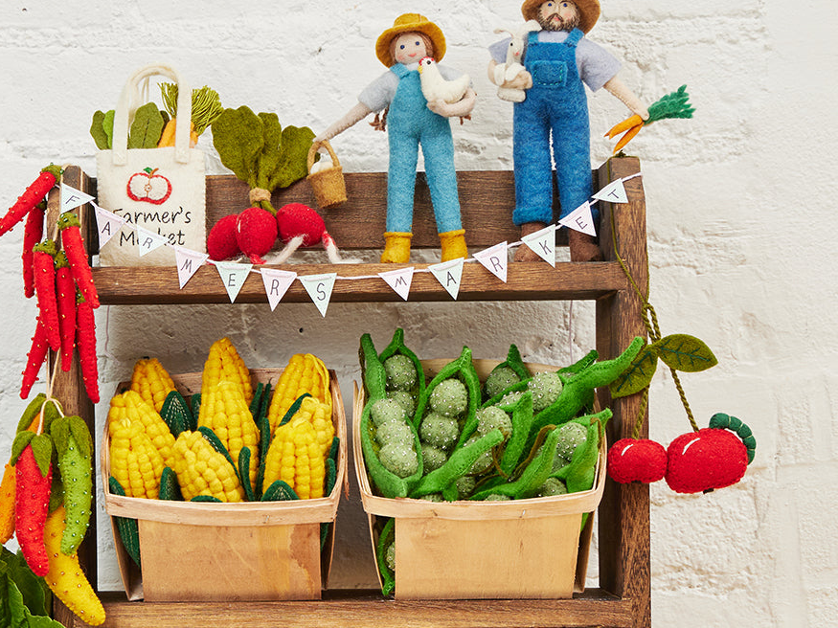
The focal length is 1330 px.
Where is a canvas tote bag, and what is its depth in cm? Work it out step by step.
Location: (152, 182)
Edge pixels: (152, 66), (152, 264)
Size in pixels = 264 - 66 = 198 px
True size: about 10.3 cm
Distance = focal length * true size / size in pixels = 1330 * 10.3 / 198 = 69.2 cm
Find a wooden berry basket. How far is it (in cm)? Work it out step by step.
Location: (483, 534)
Edge pixels: (361, 503), (587, 557)
Size in pixels = sqrt((587 - 361)^2 + (557 - 503)^2) = 232 px
True size: about 11.5 cm
Distance = focal length * true size / size in pixels = 1330 * 11.5 / 232 = 65.9 cm
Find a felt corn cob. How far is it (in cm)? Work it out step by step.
Location: (231, 420)
Edge pixels: (213, 385), (255, 482)
Size in pixels = sqrt((255 - 213)^2 + (482 - 385)^2) = 106 px
True size: about 5.4 cm
Distance = focal length * true size / size in pixels = 1330 * 5.4 / 106 = 67.8 cm
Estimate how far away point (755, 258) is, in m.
0.775
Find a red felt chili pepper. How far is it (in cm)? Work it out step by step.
Location: (32, 510)
Edge pixels: (29, 444), (35, 575)
Size in pixels = sqrt((35 - 29)^2 + (575 - 444)^2) = 131 px
True size: about 6.3 cm
Distance = focal length * true size / size in pixels = 1330 * 6.3 / 131 = 64.0 cm
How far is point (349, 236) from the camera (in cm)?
73.2
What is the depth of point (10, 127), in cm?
77.1
